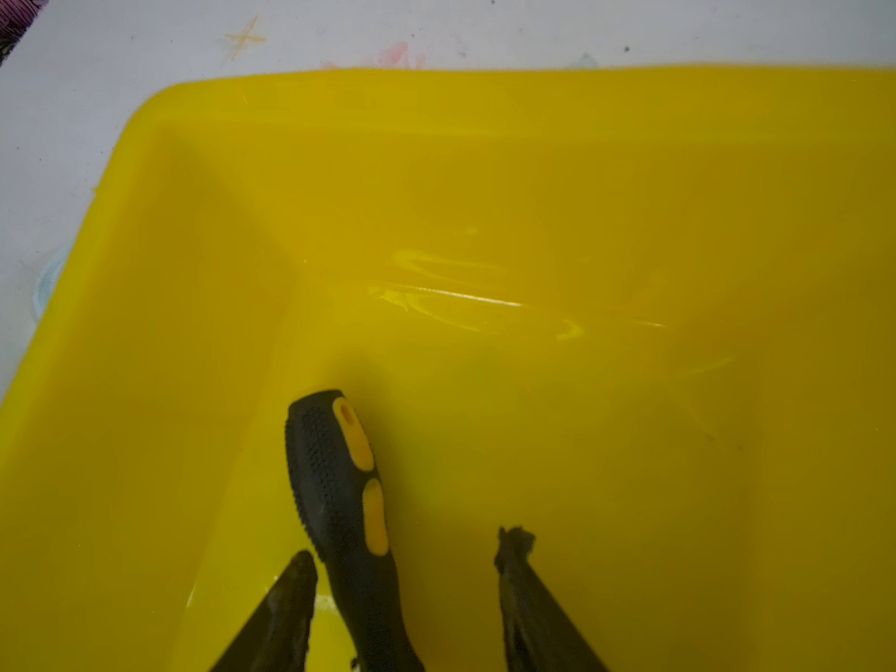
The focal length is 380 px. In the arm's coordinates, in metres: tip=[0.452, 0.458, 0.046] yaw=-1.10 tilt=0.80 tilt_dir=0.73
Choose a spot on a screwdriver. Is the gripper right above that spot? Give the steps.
Screwdriver: pixel (339, 494)
Spot straight below the gripper: (423, 548)
Error right in the image ≈ -0.018 m
Error up in the image ≈ 0.015 m
Image right, in the arm's axes = (cos(yaw), sin(yaw)) = (cos(-1.10), sin(-1.10)) = (0.454, -0.891)
Image up, in the arm's axes = (-sin(yaw), cos(yaw)) = (0.891, 0.454)
Move = error right × image right + error up × image up = -0.018 × (0.454, -0.891) + 0.015 × (0.891, 0.454) = (0.005, 0.023) m
Target = tip + move = (0.452, 0.458) + (0.005, 0.023) = (0.457, 0.481) m
Length of the move = √(0.005² + 0.023²) = 0.024 m
Lined up (within 0.02 m)? 0.024 ≥ 0.02, so no
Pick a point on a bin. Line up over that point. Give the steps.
Bin: pixel (636, 116)
Spot straight below the gripper: (423, 548)
Error right in the image ≈ 0.053 m
Error up in the image ≈ 0.076 m
Image right, in the arm's axes = (cos(yaw), sin(yaw)) = (cos(-1.10), sin(-1.10)) = (0.454, -0.891)
Image up, in the arm's axes = (-sin(yaw), cos(yaw)) = (0.891, 0.454)
Move = error right × image right + error up × image up = 0.053 × (0.454, -0.891) + 0.076 × (0.891, 0.454) = (0.092, -0.013) m
Target = tip + move = (0.452, 0.458) + (0.092, -0.013) = (0.544, 0.445) m
Length of the move = √(0.092² + (-0.013)²) = 0.093 m
Lined up to begin with (within 0.02 m)? 0.093 ≥ 0.02, so no
